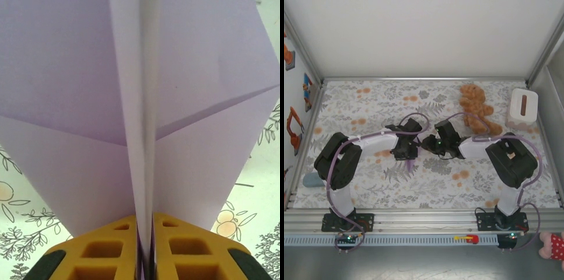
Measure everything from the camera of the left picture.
Out of the spot at x=237, y=59 and the spot at x=256, y=257, the one further from the camera is the spot at x=256, y=257.
Measured from the camera, the thin lavender-purple paper sheet seen at x=57, y=99 is 8.5 cm away.
Out of the spot at x=90, y=149 and the spot at x=238, y=234, closest to the camera is the spot at x=90, y=149.
The spot at x=88, y=48 lies at roughly 8.2 cm from the camera.
